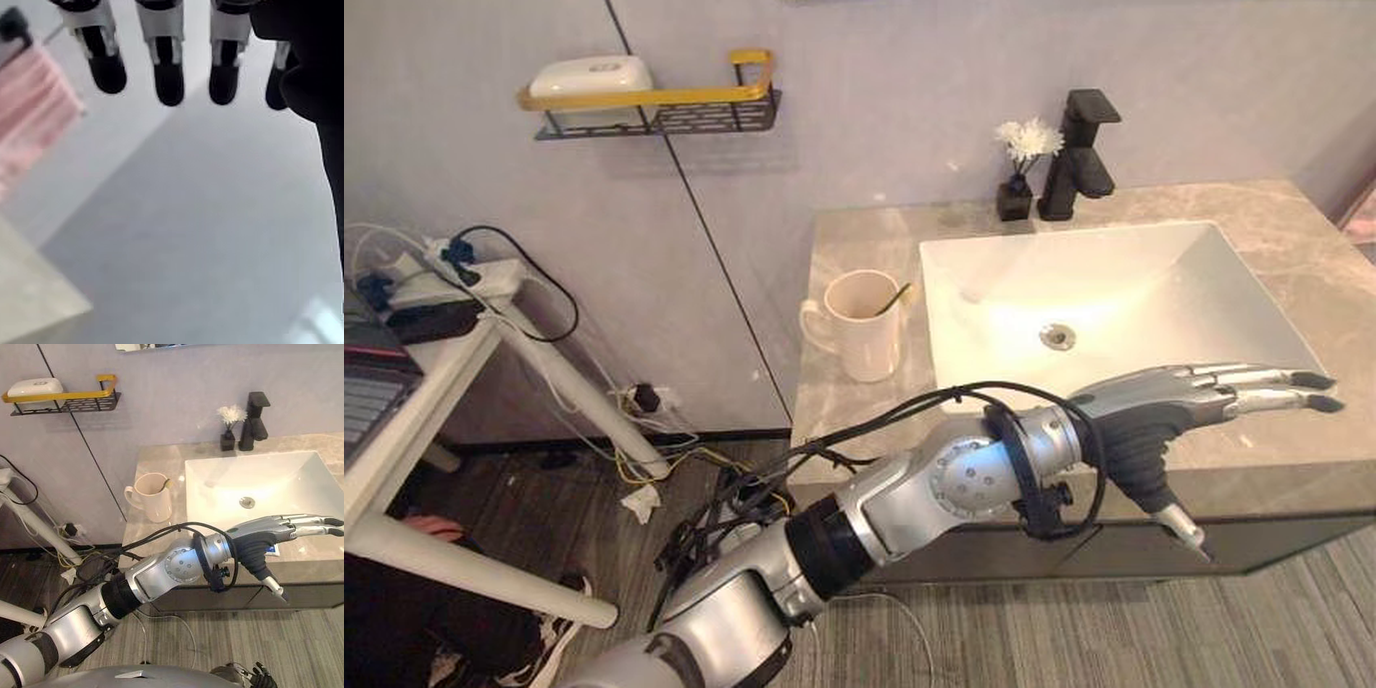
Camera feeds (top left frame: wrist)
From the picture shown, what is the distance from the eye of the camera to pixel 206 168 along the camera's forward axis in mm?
1219

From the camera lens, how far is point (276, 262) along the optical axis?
3.952ft

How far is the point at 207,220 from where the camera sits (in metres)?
1.21

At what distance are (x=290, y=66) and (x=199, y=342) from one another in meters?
1.21

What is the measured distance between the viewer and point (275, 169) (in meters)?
1.22

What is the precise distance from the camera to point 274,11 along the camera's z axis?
6.9 cm

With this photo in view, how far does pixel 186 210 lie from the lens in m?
1.21

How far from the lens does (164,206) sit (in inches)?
47.74

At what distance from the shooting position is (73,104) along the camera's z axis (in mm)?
863

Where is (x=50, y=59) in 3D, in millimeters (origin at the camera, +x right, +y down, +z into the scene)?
(-229, -213, 759)

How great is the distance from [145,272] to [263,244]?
382 mm

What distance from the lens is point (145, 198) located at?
1.21 m

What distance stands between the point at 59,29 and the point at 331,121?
2.585ft

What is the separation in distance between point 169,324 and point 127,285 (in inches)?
6.97

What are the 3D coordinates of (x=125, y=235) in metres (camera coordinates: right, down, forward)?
(-0.144, 0.197, 1.208)

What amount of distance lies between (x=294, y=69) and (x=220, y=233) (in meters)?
1.16

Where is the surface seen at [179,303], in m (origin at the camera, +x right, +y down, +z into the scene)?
(0.023, 0.409, 1.194)
